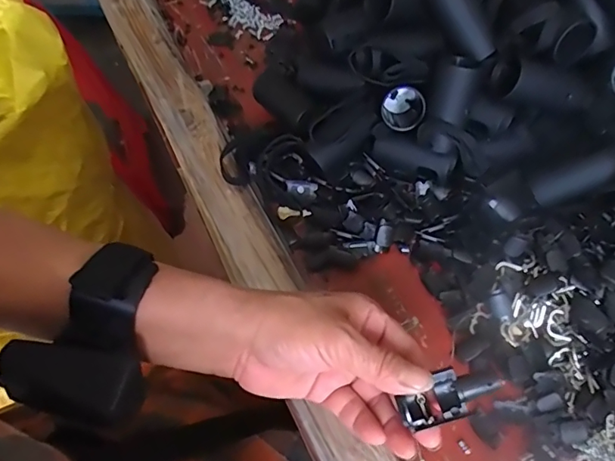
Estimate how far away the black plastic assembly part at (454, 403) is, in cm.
24.5
